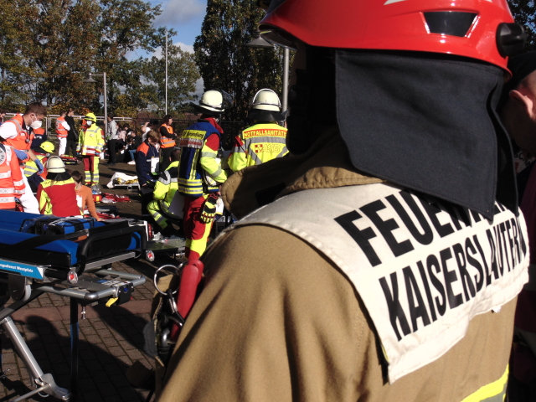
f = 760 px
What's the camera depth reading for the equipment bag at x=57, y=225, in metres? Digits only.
4.42
